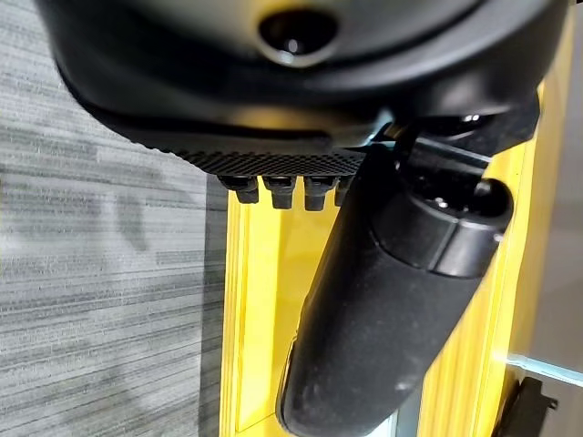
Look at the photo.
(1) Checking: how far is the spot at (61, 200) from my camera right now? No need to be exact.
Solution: The spot at (61, 200) appears at a camera distance of 0.47 m.
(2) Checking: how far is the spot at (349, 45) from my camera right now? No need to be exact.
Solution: The spot at (349, 45) appears at a camera distance of 0.04 m.
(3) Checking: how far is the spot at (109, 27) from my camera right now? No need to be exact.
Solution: The spot at (109, 27) appears at a camera distance of 0.04 m.
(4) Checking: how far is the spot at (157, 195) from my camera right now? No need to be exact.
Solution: The spot at (157, 195) appears at a camera distance of 0.57 m.
